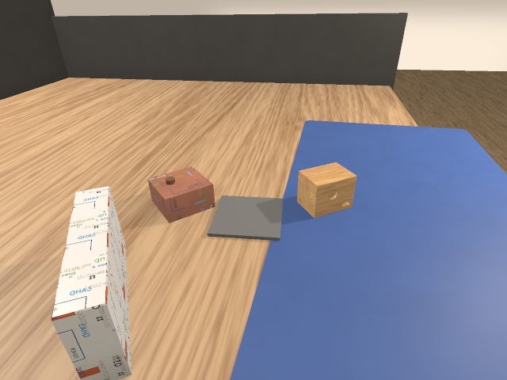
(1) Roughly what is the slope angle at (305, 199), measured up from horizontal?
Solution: Around 90 degrees.
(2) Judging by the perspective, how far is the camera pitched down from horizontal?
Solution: Around 31 degrees.
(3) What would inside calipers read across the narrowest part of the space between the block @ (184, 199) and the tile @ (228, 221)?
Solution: Around 5 mm.
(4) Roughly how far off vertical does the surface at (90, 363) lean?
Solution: Around 0 degrees.
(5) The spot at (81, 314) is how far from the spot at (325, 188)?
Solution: Around 303 mm.
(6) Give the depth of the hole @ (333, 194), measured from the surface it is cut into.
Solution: Around 4 mm.
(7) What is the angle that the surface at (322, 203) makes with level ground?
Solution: Around 90 degrees.
